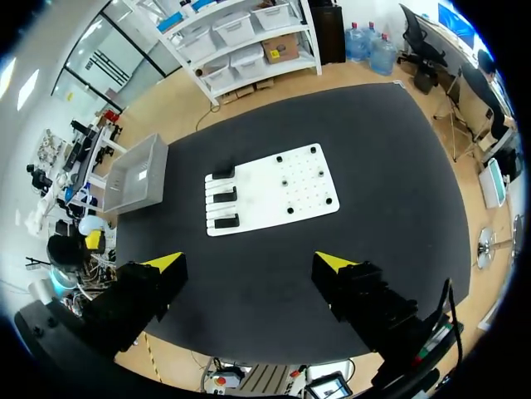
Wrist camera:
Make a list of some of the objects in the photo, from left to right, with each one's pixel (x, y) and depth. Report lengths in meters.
white plastic storage box: [135, 180]; 0.596 m
white plastic storage box: [220, 76]; 1.370 m
brown cardboard box: [227, 98]; 1.643 m
brown cardboard box: [247, 90]; 1.562 m
white plastic storage box: [249, 61]; 1.224 m
brown cardboard box: [269, 82]; 1.496 m
brown cardboard box: [282, 48]; 1.215 m
white perforated board: [297, 184]; 0.360 m
white storage shelf: [304, 61]; 1.313 m

